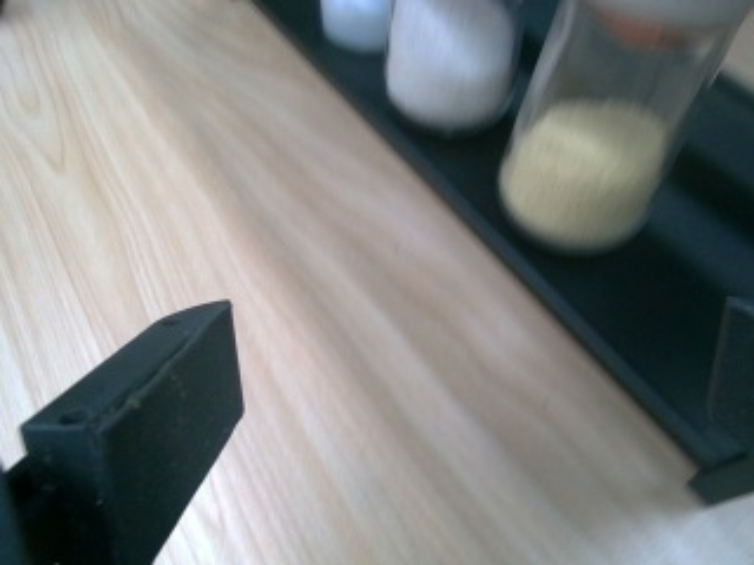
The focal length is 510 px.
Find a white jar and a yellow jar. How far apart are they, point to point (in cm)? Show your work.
White jar: at (451, 60), depth ≈ 21.9 cm
Yellow jar: at (585, 142), depth ≈ 17.9 cm
Offset across the image ≈ 6.5 cm
Depth offset = 21.9 − 17.9 = 4.0 cm
Total distance = √(offset across the image² + depth offset²) = √(6.5² + 4.0²) = 7.6 cm
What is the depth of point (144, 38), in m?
0.301
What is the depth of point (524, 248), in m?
0.218
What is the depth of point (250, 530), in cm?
16.0
